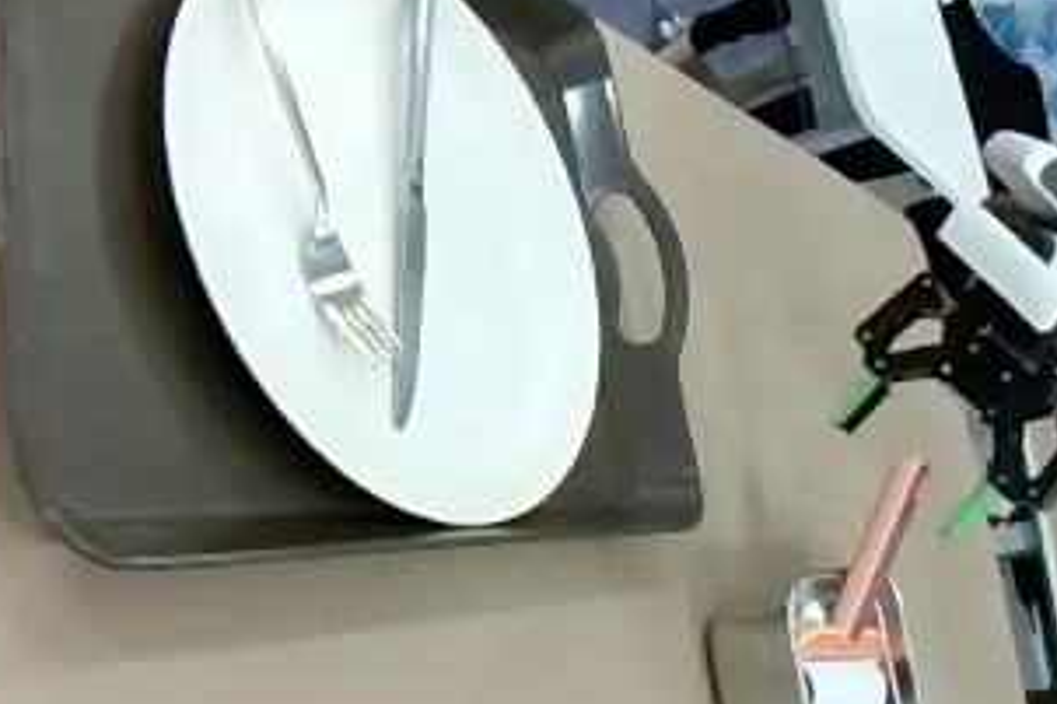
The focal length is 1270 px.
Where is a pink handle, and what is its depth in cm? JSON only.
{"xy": [876, 551], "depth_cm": 70.7}
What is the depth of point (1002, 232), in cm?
60.9
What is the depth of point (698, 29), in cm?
334.3
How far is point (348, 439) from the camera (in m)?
0.434
